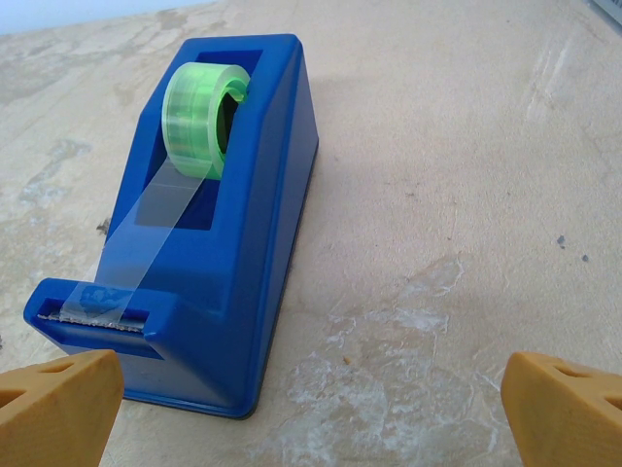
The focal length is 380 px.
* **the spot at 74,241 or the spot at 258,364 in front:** The spot at 258,364
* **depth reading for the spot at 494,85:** 24cm
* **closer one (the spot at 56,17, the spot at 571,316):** The spot at 571,316
